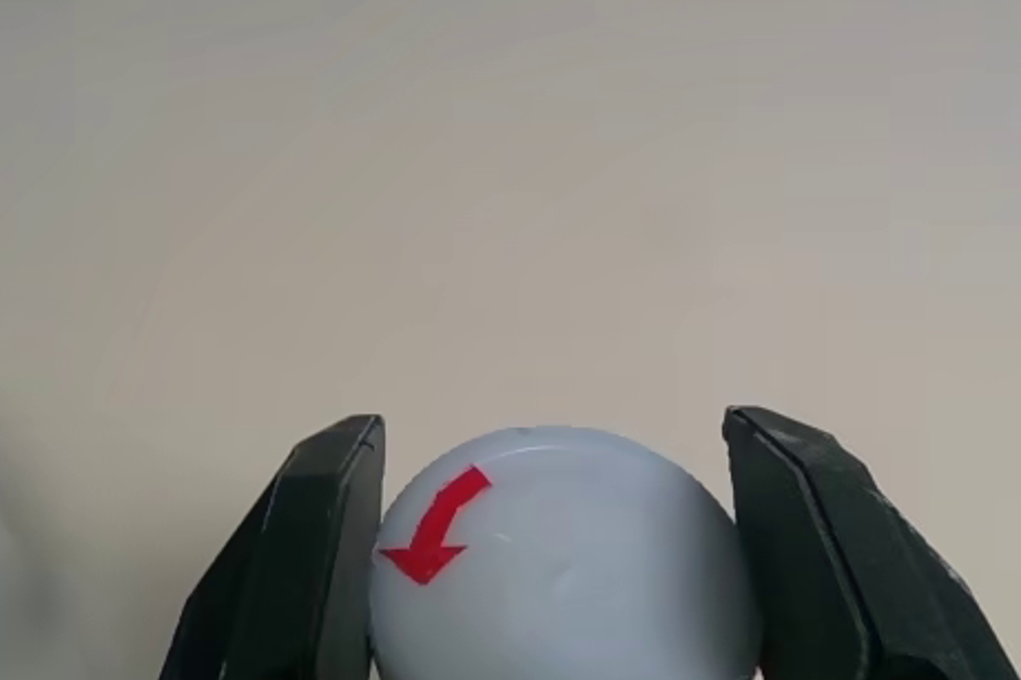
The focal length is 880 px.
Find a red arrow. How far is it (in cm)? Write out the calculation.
Pixel: (424, 559)
Opposite edges: (401, 571), (489, 483)
Apparent size = sqrt((489 - 401)^2 + (571 - 483)^2) = 124 px
Real size: about 1.6 cm
Depth = focal length * real size / apparent size = 880 * 1.6 / 124 = 11.4 cm
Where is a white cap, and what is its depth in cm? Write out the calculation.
Pixel: (568, 625)
Opposite edges: (373, 614), (756, 614)
Apparent size = 756 - 373 = 383 px
Real size: about 4.7 cm
Depth = focal length * real size / apparent size = 880 * 4.7 / 383 = 10.8 cm
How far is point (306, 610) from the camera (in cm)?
8.2
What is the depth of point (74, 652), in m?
0.267
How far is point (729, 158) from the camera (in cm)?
50.3
